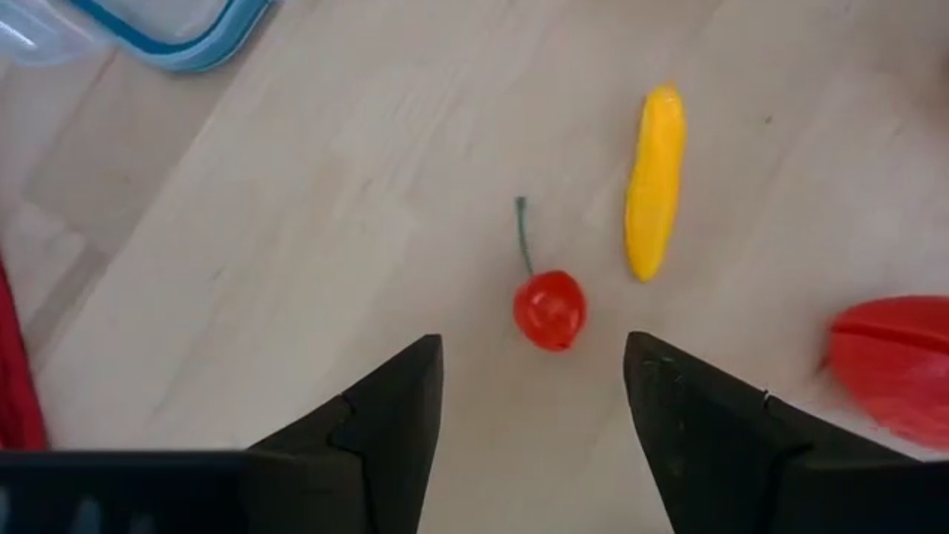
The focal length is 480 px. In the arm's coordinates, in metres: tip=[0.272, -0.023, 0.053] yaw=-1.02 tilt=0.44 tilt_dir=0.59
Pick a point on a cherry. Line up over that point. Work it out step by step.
Cherry: pixel (549, 309)
Going straight down, the gripper lands at: (512, 342)
Offset right in the image ≈ 0.010 m
Offset up in the image ≈ 0.011 m
Image right, in the arm's axes = (cos(yaw), sin(yaw)) = (cos(-1.02), sin(-1.02)) = (0.523, -0.852)
Image up, in the arm's axes = (-sin(yaw), cos(yaw)) = (0.852, 0.523)
Move = offset right × image right + offset up × image up = 0.010 × (0.523, -0.852) + 0.011 × (0.852, 0.523) = (0.015, -0.003) m
New position = tip + move = (0.272, -0.023) + (0.015, -0.003) = (0.287, -0.026) m
Length of the move = √(0.015² + (-0.003)²) = 0.015 m
Lined up to begin with (within 0.02 m)? 0.015 < 0.02, so yes
